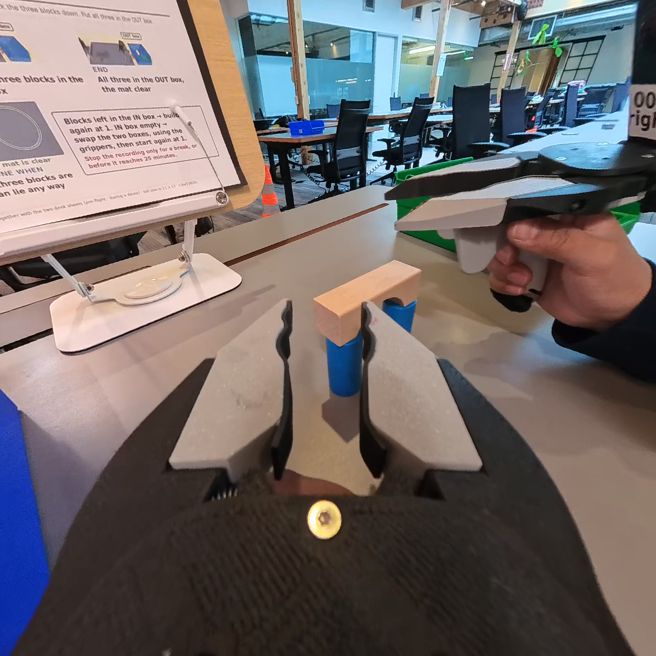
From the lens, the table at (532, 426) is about 21.0 centimetres away.
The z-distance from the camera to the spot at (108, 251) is 124.9 centimetres.
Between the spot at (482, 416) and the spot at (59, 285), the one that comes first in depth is the spot at (482, 416).
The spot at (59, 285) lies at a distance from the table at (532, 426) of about 63.7 centimetres.
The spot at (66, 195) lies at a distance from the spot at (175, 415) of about 28.5 centimetres.
